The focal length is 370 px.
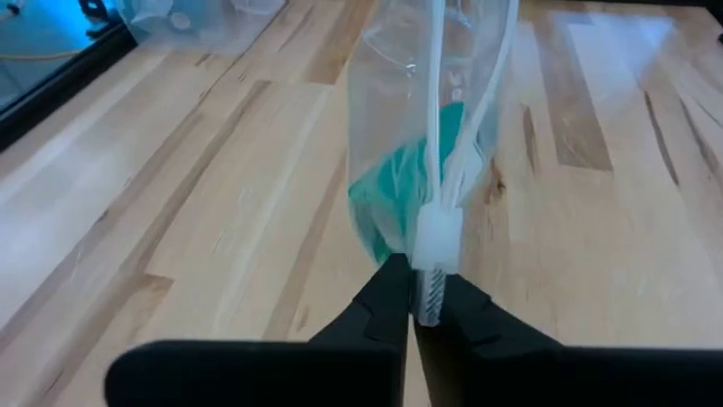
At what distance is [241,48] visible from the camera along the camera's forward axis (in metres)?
0.461

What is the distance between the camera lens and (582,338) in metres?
0.217

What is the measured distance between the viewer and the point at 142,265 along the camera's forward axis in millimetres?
256

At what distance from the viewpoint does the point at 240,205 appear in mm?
291

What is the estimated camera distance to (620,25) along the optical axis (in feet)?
1.609

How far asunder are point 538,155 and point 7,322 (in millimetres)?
407

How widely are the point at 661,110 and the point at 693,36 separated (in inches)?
8.11

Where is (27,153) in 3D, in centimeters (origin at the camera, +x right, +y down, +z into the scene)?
(-31.4, -5.1, 33.6)

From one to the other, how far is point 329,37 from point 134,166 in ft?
0.945

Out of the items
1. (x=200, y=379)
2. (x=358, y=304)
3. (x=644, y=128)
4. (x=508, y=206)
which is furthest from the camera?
(x=644, y=128)

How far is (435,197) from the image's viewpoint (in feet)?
0.301

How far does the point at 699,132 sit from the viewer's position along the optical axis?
1.098 feet

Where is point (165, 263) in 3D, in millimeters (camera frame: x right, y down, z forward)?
(-140, 39, 256)

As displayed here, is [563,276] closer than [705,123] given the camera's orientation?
Yes

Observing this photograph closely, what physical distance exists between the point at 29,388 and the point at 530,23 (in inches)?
24.41

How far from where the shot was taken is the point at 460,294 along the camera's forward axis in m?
0.076

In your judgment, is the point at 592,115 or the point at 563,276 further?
the point at 592,115

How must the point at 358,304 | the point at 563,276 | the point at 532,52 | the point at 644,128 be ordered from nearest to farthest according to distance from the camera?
the point at 358,304 → the point at 563,276 → the point at 644,128 → the point at 532,52

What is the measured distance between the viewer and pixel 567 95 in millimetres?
379

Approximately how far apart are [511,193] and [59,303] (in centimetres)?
33.1

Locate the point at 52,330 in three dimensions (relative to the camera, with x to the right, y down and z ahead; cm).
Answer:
(-19.4, 7.6, 22.5)

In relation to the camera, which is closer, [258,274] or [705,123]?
[258,274]

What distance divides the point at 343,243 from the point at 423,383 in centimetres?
10.7
